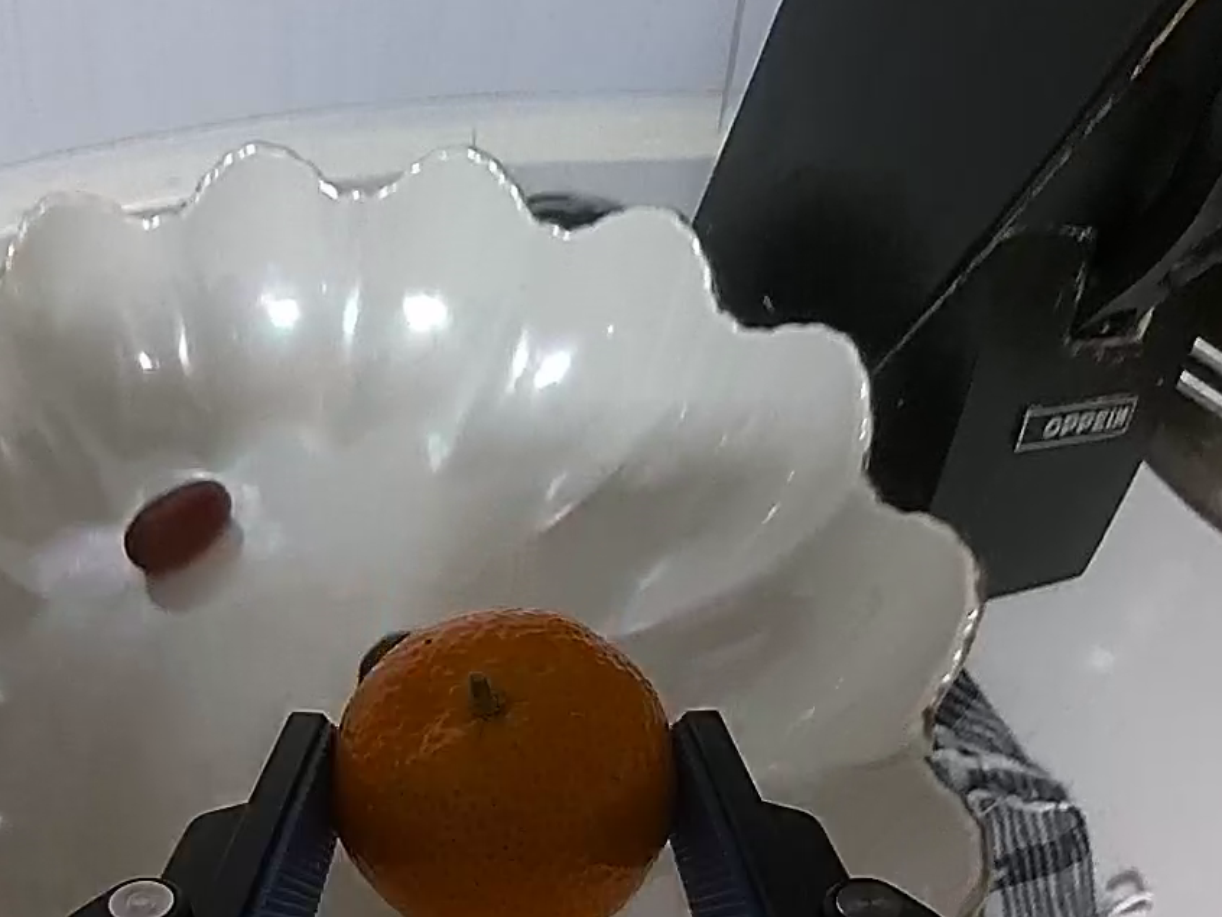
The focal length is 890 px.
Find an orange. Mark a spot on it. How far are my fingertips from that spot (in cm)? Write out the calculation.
Where the fingertips would meet: pixel (511, 737), depth ≈ 12.9 cm
Orange: pixel (503, 773), depth ≈ 9.8 cm
Ahead = object depth - fingertip depth = 9.8 - 12.9 = -3.1 cm
Right of the fingertips ≈ -0.1 cm
Down from the fingertips ≈ -0.4 cm
Total distance = √(ahead² + right² + down²) = √((-3.1)² + (-0.1)² + (-0.4)²) = 3.1 cm
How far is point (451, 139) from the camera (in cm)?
29.8
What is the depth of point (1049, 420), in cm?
18.3
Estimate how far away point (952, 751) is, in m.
0.198
